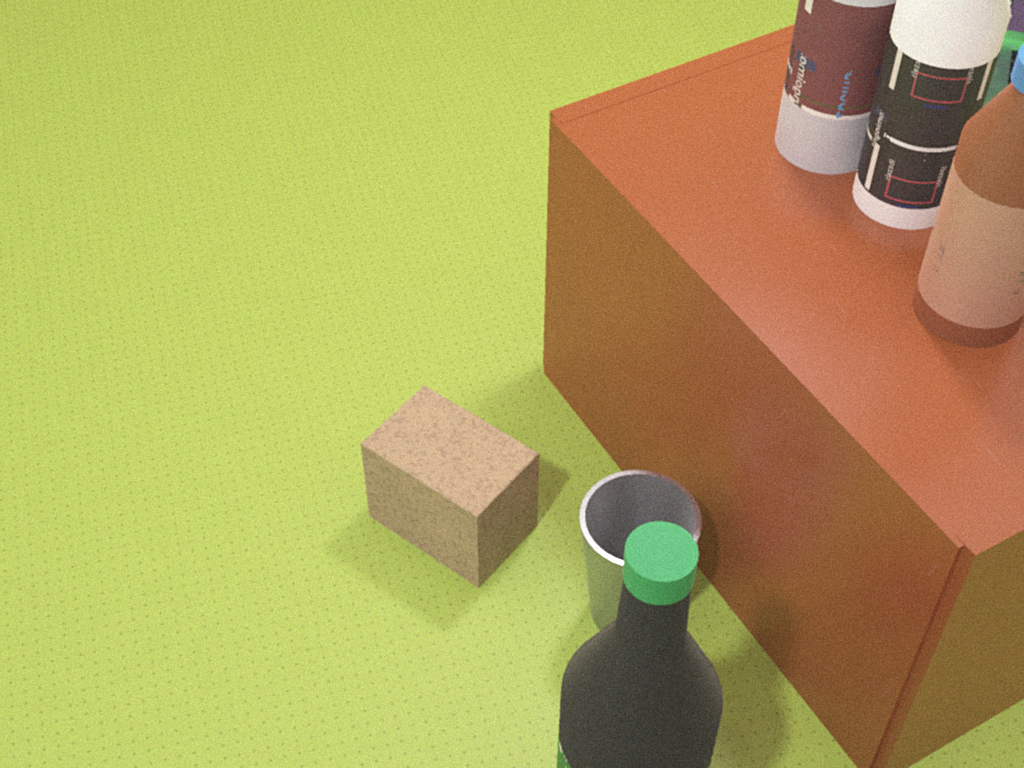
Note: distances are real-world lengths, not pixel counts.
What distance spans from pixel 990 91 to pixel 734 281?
0.60 meters

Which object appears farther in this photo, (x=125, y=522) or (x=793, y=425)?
(x=125, y=522)

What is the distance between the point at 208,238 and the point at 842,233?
0.55m

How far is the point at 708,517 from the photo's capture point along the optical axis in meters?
0.89

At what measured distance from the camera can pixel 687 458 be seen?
888 mm

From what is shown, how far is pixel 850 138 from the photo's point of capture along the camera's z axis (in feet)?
2.71

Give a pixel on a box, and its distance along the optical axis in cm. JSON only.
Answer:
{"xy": [451, 484], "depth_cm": 88.3}

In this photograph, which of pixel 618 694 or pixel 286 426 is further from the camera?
pixel 286 426

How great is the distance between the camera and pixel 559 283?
37.92 inches

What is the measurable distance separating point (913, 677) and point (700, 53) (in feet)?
2.42

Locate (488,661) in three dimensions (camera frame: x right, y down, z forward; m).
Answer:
(-0.015, 0.174, 0.889)

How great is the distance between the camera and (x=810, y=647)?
83.6 cm

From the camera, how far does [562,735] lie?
26.58 inches

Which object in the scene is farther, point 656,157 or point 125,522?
point 125,522

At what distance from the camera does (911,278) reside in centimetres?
78.4

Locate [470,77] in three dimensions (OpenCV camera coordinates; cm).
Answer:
(-3.8, -28.0, 129.6)

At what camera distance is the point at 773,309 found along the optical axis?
0.77 metres

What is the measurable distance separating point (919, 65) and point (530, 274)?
44.2cm
